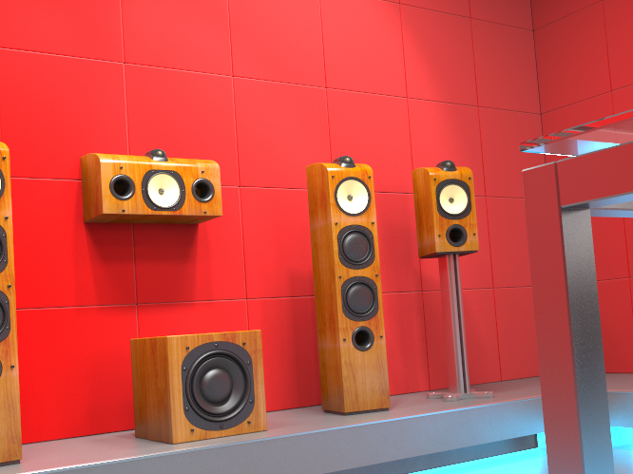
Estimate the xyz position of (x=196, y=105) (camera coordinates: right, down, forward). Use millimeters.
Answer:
(-520, -567, 3692)

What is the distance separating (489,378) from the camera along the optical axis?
441 cm

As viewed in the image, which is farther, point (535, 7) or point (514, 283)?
point (535, 7)

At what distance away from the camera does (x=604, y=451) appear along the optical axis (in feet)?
1.41

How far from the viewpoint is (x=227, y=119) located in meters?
3.77

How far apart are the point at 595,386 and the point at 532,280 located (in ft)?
0.21

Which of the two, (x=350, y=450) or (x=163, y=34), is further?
(x=163, y=34)

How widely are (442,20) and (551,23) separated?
726 millimetres

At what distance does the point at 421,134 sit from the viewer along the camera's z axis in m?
4.37

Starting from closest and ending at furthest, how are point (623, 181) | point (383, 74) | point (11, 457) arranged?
point (623, 181), point (11, 457), point (383, 74)

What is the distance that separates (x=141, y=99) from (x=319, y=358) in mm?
1314

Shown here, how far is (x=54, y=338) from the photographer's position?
3236 mm

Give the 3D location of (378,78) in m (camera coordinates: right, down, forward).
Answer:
(0.31, -0.80, 4.27)

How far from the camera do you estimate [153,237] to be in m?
3.51

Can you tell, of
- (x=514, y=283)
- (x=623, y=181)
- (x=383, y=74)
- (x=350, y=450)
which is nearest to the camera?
(x=623, y=181)

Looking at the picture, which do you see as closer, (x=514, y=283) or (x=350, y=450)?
(x=350, y=450)

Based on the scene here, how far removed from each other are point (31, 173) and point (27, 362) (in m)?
0.72

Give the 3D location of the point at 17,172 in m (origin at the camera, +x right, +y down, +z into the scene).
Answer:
(-1.13, -0.24, 3.25)

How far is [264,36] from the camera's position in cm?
393

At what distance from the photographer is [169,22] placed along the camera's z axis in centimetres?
368

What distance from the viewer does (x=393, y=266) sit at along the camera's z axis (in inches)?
164

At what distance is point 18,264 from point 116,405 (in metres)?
0.66

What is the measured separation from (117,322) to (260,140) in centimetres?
106
